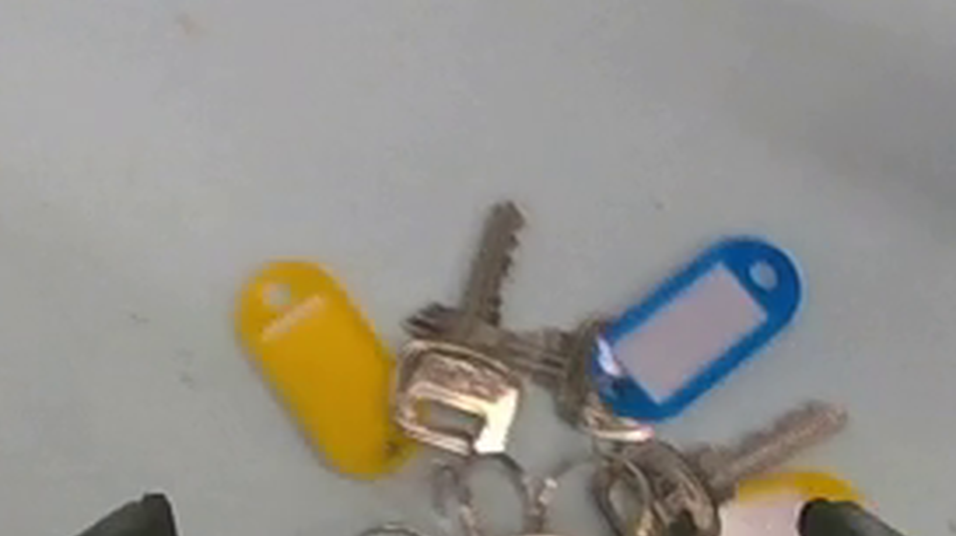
Question: Once the image is turned upside down by a half-turn rotation, is the yellow-tagged key seen at (302, 327) on the right or left of the blue-tagged key seen at (733, 299)?
Answer: right

Question: Approaching the blue-tagged key seen at (733, 299) to sweep it apart from the yellow-tagged key seen at (302, 327): come at it from the left or right, in camera terms?
Answer: left

